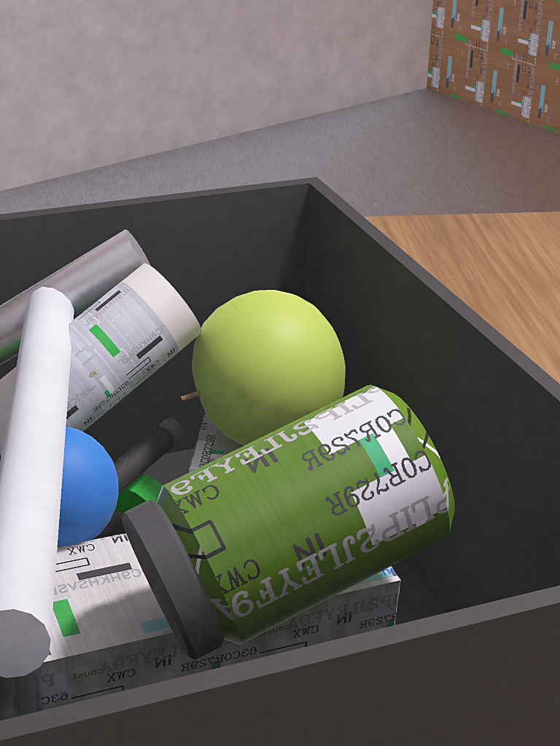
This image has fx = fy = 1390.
**For the spot at pixel x=425, y=524 and the spot at pixel x=343, y=130, which is farther from the camera?**
spot at pixel x=343, y=130

**For the spot at pixel x=67, y=392 and the jar at x=291, y=519, which is farther from the camera?**
spot at pixel x=67, y=392

**For the spot at pixel x=329, y=456 and the spot at pixel x=141, y=184, which is farther from the camera?**
spot at pixel x=141, y=184

**For the spot at pixel x=398, y=239 and the spot at pixel x=152, y=666, which is farther from the camera?**
spot at pixel x=398, y=239

**What is the distance between the spot at pixel x=152, y=666 and the jar at x=291, y=519, measured point to point in inches?**
4

**I need the actual distance from the spot at pixel x=329, y=456 to the spot at pixel x=425, y=524, not the on-screen one. I need it in inches.**
2

